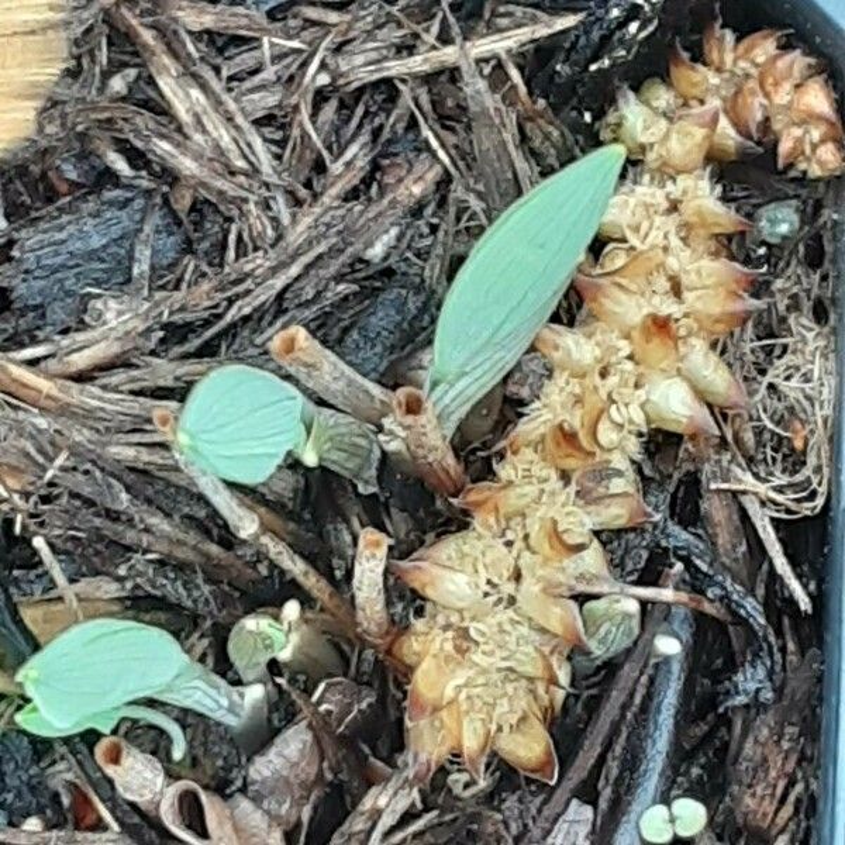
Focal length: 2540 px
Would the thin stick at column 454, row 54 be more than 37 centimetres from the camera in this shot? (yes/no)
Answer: no
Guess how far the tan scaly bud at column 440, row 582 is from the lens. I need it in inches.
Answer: 9 inches
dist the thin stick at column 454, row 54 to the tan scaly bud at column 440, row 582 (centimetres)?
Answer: 5 centimetres
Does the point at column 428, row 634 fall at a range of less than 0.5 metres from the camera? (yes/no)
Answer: yes
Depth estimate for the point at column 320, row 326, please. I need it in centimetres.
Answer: 25 centimetres
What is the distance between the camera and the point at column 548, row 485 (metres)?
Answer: 0.23 metres
